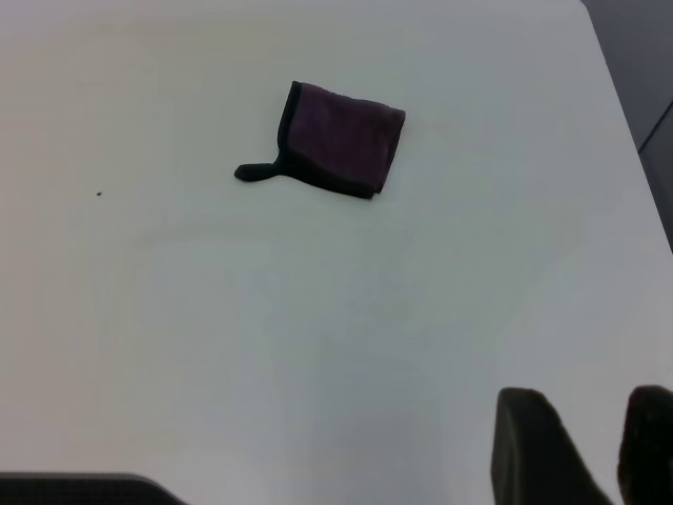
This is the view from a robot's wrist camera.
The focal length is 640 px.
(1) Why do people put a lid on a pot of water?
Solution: To make it boil faster
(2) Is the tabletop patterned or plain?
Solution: The tabletop is plain and pale, with a tiny dark speck on the left side.
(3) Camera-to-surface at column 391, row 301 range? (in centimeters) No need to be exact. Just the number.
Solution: 55
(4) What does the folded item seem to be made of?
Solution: It seems to be made of soft fabric.
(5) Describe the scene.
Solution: A small folded dark purple cloth with black edges lies on a pale, mostly empty tabletop. Dark gripper parts show at the bottom of the view, and a grey area is visible past the table's right edge.
